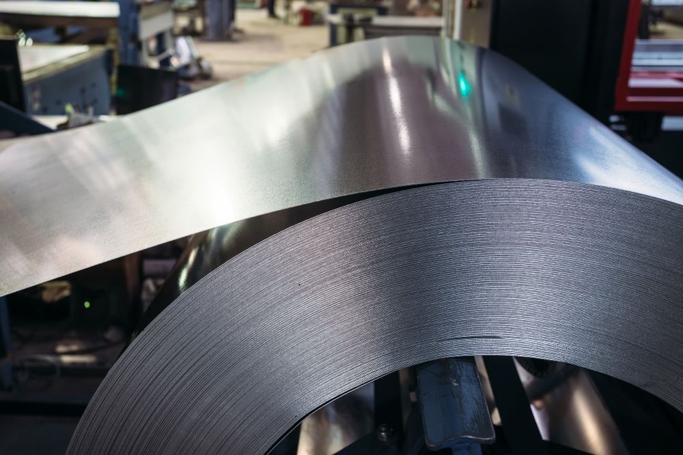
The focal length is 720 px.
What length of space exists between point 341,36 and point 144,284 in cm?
398

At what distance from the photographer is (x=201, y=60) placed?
6.81 metres

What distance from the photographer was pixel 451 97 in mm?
1231

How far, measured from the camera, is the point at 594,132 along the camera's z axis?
1112 millimetres

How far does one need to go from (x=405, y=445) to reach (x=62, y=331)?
1.88 m

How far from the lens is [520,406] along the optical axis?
1.12 metres

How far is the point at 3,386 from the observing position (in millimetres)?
2074

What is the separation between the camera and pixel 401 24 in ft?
19.6

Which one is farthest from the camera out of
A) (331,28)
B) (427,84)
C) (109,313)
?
(331,28)

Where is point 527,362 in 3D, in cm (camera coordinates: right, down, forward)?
(38, 27, 145)

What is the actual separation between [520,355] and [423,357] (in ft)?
0.38

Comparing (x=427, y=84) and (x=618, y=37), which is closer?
(x=427, y=84)

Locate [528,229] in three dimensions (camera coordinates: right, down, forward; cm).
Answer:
(21, 0, 81)

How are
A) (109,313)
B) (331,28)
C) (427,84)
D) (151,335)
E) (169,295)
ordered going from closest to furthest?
(151,335)
(169,295)
(427,84)
(109,313)
(331,28)

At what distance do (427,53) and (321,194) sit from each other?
0.93m

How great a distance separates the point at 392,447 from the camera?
1.05 meters

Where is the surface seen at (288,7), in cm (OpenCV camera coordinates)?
(-90, -373, 1214)

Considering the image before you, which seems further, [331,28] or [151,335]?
[331,28]

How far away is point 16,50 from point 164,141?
1.72 m

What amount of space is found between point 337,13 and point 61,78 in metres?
4.11

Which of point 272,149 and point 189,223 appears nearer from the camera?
point 189,223

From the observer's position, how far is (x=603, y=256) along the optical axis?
81 centimetres

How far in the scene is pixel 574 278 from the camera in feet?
2.70
